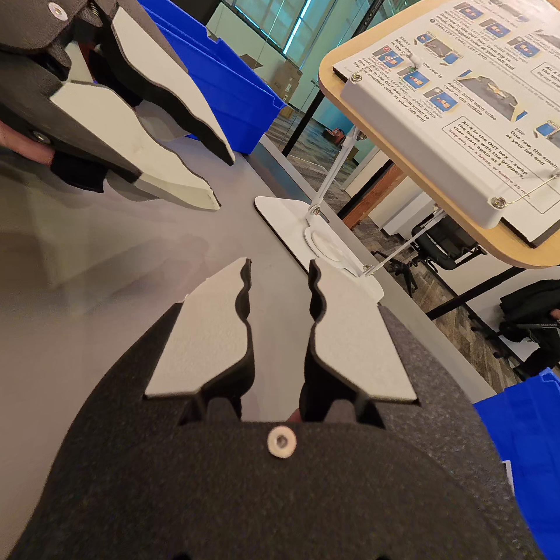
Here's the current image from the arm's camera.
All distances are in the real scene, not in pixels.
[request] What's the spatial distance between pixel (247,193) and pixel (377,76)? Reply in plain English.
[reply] Taking depth into account, pixel (247,193) and pixel (377,76) are 0.208 m apart.
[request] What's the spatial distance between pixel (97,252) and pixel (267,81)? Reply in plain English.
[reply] A straight line from pixel (97,252) to pixel (267,81) would be 6.168 m long.
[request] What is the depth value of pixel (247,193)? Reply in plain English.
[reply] The camera is separated from pixel (247,193) by 0.347 m.
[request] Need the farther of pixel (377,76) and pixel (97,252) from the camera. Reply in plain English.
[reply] As for pixel (377,76) and pixel (97,252), the farther away is pixel (377,76).
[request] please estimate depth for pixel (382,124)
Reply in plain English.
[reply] The estimated depth of pixel (382,124) from the camera is 0.248 m.
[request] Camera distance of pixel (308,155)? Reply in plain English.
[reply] Pixel (308,155) appears at a camera distance of 4.157 m.
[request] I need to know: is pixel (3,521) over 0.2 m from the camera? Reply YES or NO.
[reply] NO.
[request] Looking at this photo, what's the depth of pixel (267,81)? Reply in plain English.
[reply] The range from the camera to pixel (267,81) is 4.811 m.
